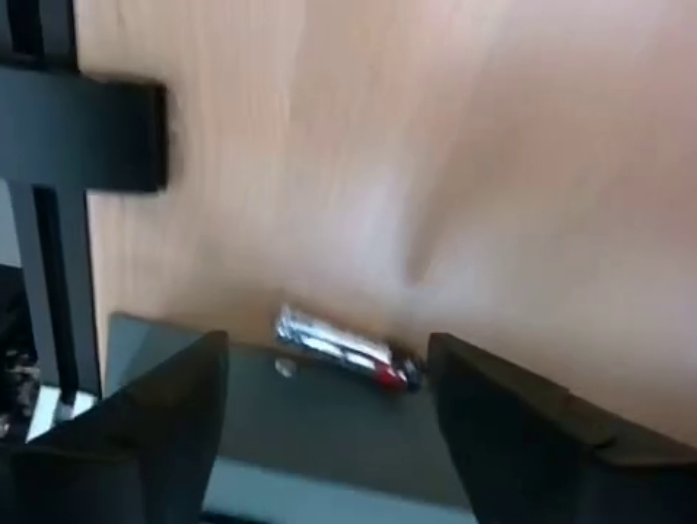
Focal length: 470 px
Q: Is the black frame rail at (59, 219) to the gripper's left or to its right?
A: That's left.
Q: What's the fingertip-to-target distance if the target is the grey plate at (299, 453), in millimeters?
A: Close to 28 mm.
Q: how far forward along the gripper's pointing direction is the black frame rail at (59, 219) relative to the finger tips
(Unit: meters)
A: The black frame rail at (59, 219): 0.013 m.
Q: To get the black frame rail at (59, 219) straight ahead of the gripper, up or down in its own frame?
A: Move the gripper up.
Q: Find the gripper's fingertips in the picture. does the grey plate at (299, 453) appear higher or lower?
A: The grey plate at (299, 453) is lower in the picture.
